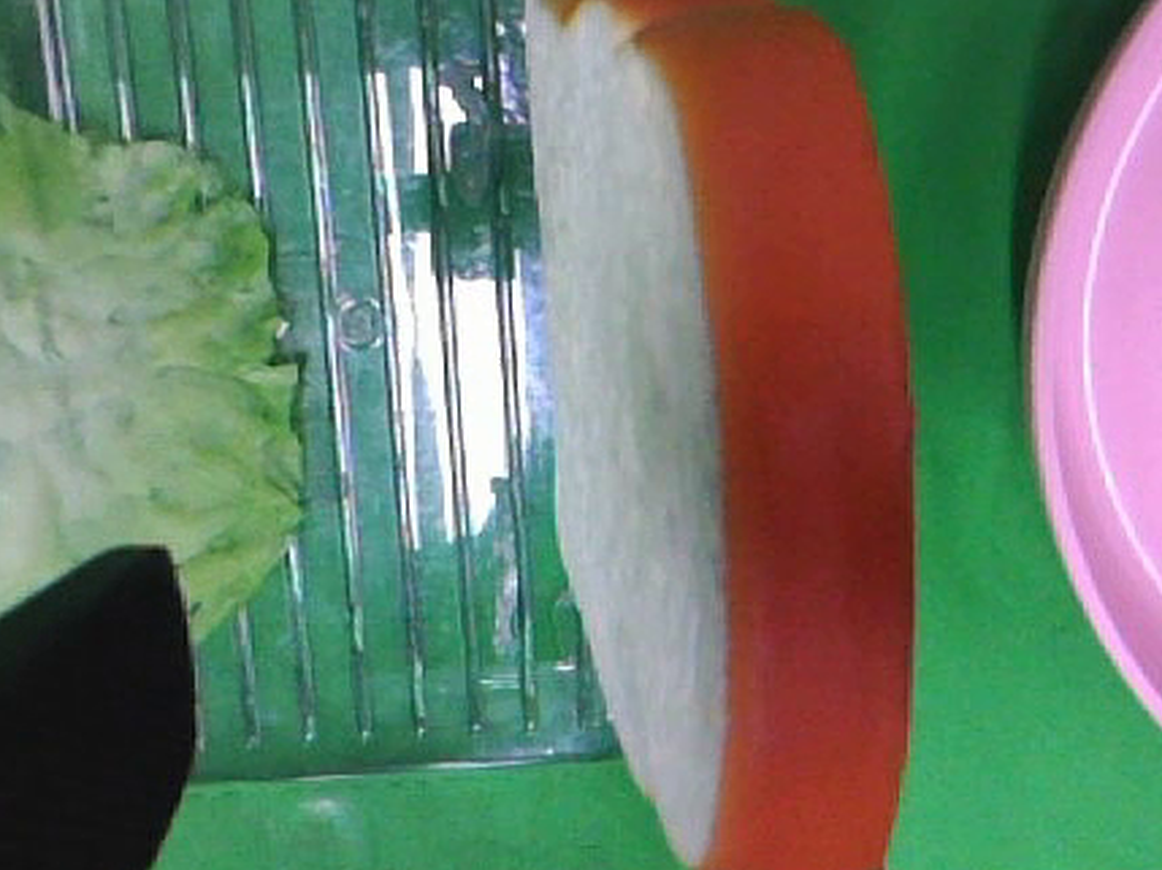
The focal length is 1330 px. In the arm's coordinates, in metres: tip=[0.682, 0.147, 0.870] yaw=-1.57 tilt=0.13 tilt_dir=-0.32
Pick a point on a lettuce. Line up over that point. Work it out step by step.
Lettuce: at (69, 383)
Spot straight below the gripper: (702, 624)
Offset right in the image ≈ -0.104 m
Offset up in the image ≈ -0.015 m, ignoring height (the point only appears above the landing spot because of the viewpoint)
Image right, in the arm's axes = (cos(yaw), sin(yaw)) = (cos(-1.57), sin(-1.57)) = (0.001, -1.000)
Image up, in the arm's axes = (-sin(yaw), cos(yaw)) = (1.000, 0.001)
Move = offset right * image right + offset up * image up = -0.104 * (0.001, -1.000) + (-0.015) * (1.000, 0.001) = (-0.015, 0.104) m
Goal = tip + move = (0.682, 0.147) + (-0.015, 0.104) = (0.667, 0.251) m
Distance to move = sqrt((-0.015)^2 + 0.104^2) = 0.105 m
Lined up already (within 0.02 m)? 0.105 >= 0.02, so no
